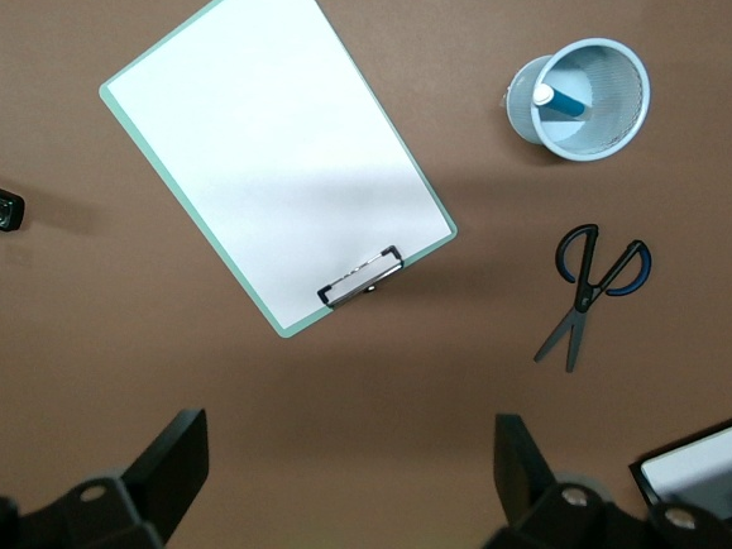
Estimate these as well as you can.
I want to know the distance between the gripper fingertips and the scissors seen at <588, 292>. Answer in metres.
around 0.407 meters

